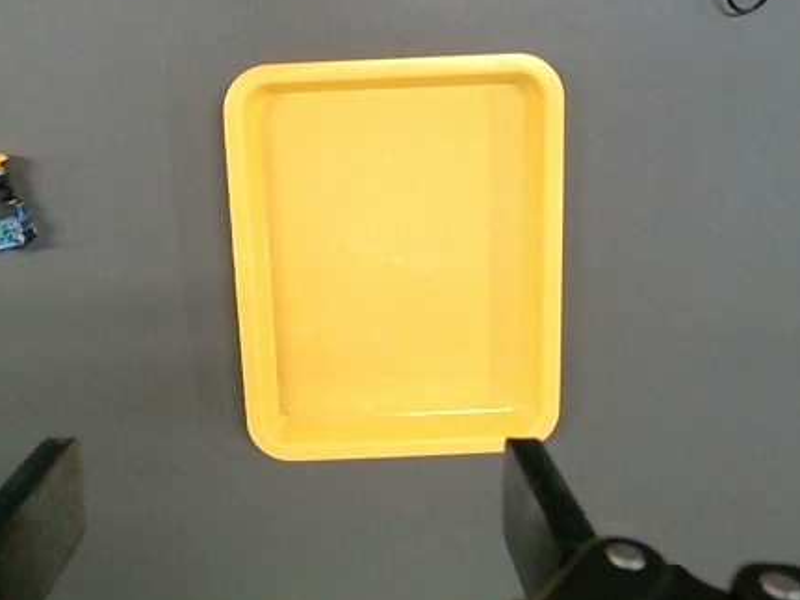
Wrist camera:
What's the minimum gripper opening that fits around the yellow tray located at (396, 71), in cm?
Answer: My estimate is 26.6 centimetres.
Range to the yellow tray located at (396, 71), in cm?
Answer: Estimated at 55.6 centimetres.
